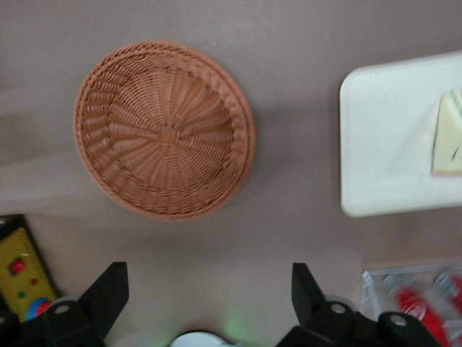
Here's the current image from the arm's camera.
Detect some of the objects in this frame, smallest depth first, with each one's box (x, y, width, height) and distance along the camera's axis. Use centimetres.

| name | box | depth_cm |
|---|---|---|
| white cutting board | [340, 51, 122, 166] | 47.0 |
| brown wicker basket | [74, 41, 182, 179] | 48.2 |
| red bottle | [383, 274, 67, 73] | 53.4 |
| yellow control box | [0, 215, 58, 107] | 56.6 |
| clear plastic container | [359, 263, 103, 84] | 58.8 |

